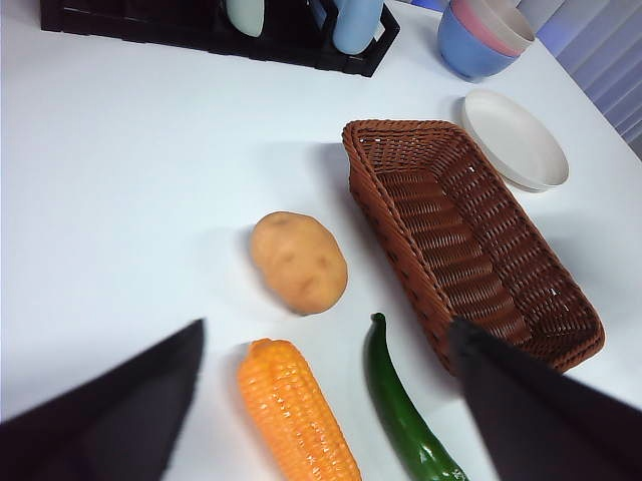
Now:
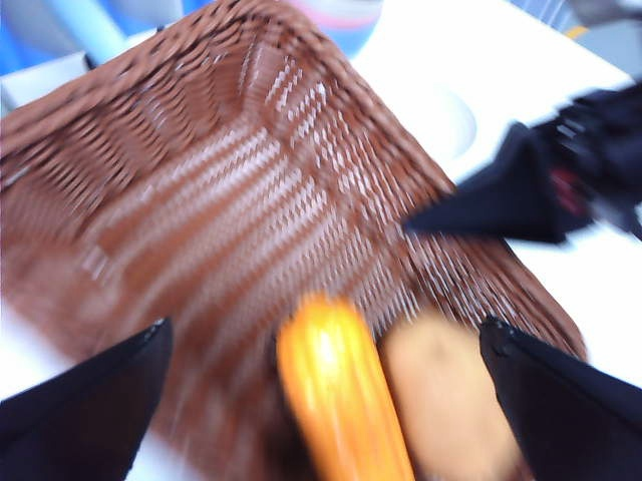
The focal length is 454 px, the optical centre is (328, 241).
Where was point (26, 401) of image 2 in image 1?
on the gripper
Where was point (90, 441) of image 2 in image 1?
on the gripper
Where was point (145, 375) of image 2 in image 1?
on the gripper
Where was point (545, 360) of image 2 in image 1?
on the gripper
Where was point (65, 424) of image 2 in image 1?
on the gripper
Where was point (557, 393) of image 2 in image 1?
on the gripper
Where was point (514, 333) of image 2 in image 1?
on the gripper
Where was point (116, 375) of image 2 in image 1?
on the gripper
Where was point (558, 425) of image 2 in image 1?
on the gripper
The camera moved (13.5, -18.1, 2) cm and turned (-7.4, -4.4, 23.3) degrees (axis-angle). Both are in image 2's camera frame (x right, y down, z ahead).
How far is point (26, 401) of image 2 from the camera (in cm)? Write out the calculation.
Same point in image 1: it moves with the camera, so can't triangulate
Depth ≈ 7.5 cm
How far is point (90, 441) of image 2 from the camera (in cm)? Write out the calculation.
Same point in image 1: it moves with the camera, so can't triangulate
Depth ≈ 7.7 cm
